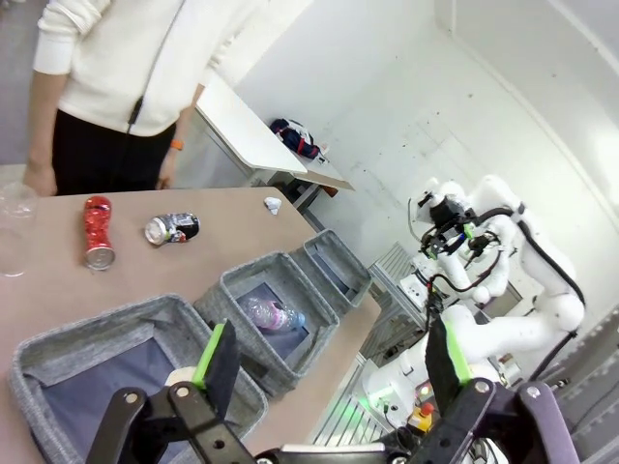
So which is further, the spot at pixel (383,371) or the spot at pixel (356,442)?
The spot at pixel (383,371)
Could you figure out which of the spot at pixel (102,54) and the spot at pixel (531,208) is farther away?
The spot at pixel (531,208)
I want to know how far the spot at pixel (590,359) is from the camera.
104.1 inches
